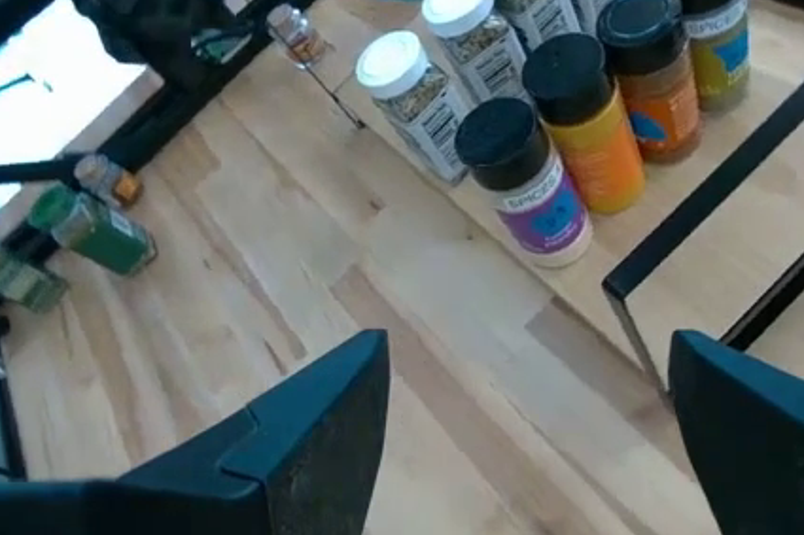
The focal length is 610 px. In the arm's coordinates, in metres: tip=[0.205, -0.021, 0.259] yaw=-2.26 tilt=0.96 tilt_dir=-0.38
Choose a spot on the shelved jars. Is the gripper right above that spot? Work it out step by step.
Shelved jars: at (549, 80)
Where the gripper would land: (697, 528)
Error right in the image: about -0.023 m
Error up in the image: about 0.191 m
Image right, in the arm's axes = (cos(yaw), sin(yaw)) = (cos(-2.26), sin(-2.26)) = (-0.636, -0.772)
Image up, in the arm's axes = (-sin(yaw), cos(yaw)) = (0.772, -0.636)
Move = error right * image right + error up * image up = -0.023 * (-0.636, -0.772) + 0.191 * (0.772, -0.636) = (0.162, -0.104) m
Goal = tip + move = (0.205, -0.021) + (0.162, -0.104) = (0.367, -0.125) m
Length of the move = sqrt(0.162^2 + (-0.104)^2) = 0.193 m
Lined up (within 0.02 m)? 0.193 >= 0.02, so no
